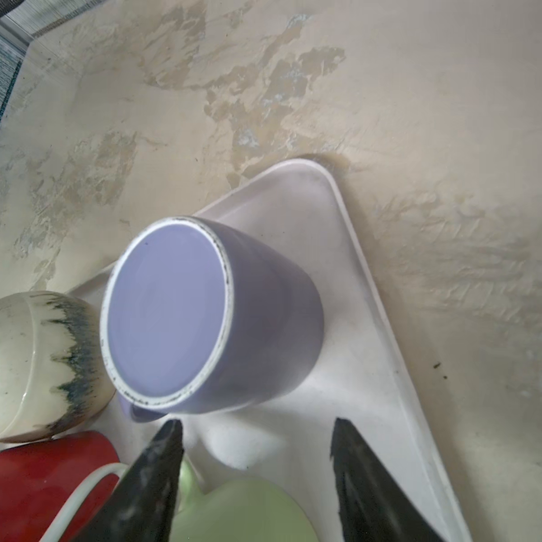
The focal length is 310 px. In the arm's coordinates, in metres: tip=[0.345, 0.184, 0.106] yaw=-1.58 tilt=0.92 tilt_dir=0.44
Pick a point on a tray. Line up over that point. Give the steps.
Tray: pixel (269, 439)
Going straight down, the gripper lands at: (333, 414)
Offset right in the image ≈ -0.038 m
Offset up in the image ≈ -0.013 m
Image right, in the arm's axes = (cos(yaw), sin(yaw)) = (cos(-1.58), sin(-1.58)) = (-0.009, -1.000)
Image up, in the arm's axes = (-sin(yaw), cos(yaw)) = (1.000, -0.009)
Move = offset right × image right + offset up × image up = -0.038 × (-0.009, -1.000) + (-0.013) × (1.000, -0.009) = (-0.013, 0.038) m
New position = tip + move = (0.345, 0.184) + (-0.013, 0.038) = (0.332, 0.222) m
Distance to move = √((-0.013)² + 0.038²) = 0.040 m
Lined up before moving (within 0.02 m)? 0.040 ≥ 0.02, so no
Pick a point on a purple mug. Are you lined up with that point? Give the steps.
Purple mug: pixel (212, 313)
Going straight down, the gripper lands at: (333, 414)
Offset right in the image ≈ -0.015 m
Offset up in the image ≈ 0.039 m
Image right, in the arm's axes = (cos(yaw), sin(yaw)) = (cos(-1.58), sin(-1.58)) = (-0.009, -1.000)
Image up, in the arm's axes = (-sin(yaw), cos(yaw)) = (1.000, -0.009)
Move = offset right × image right + offset up × image up = -0.015 × (-0.009, -1.000) + 0.039 × (1.000, -0.009) = (0.039, 0.015) m
New position = tip + move = (0.345, 0.184) + (0.039, 0.015) = (0.384, 0.199) m
Distance to move = √(0.039² + 0.015²) = 0.042 m
Lined up (within 0.02 m)? 0.042 ≥ 0.02, so no
